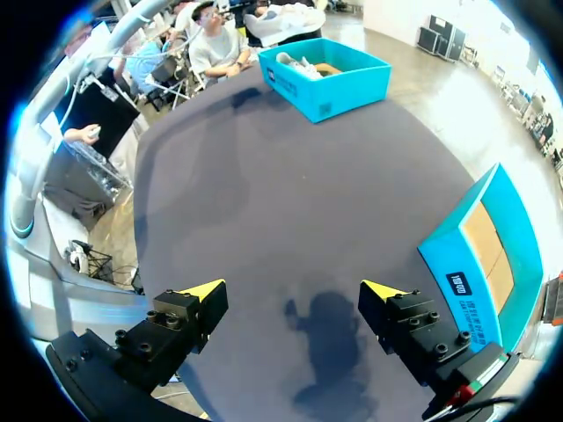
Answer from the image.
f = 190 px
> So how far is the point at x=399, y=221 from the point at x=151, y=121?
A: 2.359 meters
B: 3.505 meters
B
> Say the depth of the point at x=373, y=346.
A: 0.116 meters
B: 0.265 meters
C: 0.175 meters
B
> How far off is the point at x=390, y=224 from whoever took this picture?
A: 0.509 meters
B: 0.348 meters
B
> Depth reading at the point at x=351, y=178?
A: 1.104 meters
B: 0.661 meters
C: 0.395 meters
C
